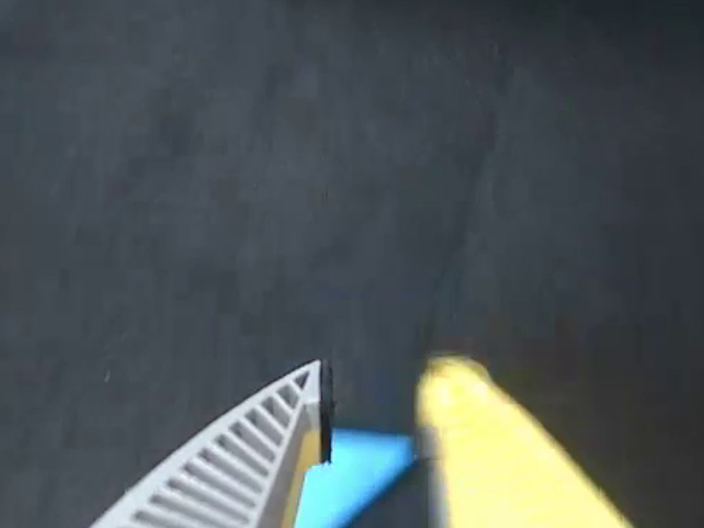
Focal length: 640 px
Seen from the camera, the point at (304, 269) lies at a depth of 16.2cm.
The point at (96, 233) has a depth from the camera of 16.9cm.
In camera coordinates, the point at (403, 293) has a depth of 15.9cm.
Straight-line distance, the point at (96, 233) to the point at (304, 269): 5.6cm.
The point at (672, 280) appears at a camera distance of 16.2cm.
Along the camera's viewing axis, the point at (38, 363) is 16.5cm out.
